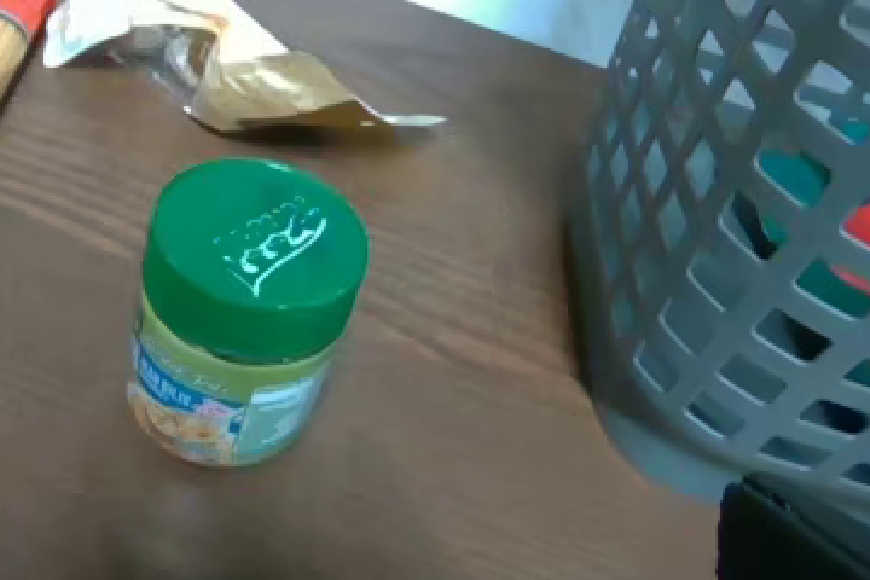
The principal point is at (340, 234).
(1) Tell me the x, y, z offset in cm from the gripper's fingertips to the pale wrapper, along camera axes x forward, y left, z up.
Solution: (31.1, 10.0, 14.9)
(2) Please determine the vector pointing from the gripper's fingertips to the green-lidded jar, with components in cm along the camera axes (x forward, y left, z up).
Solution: (13.2, 2.3, 3.2)
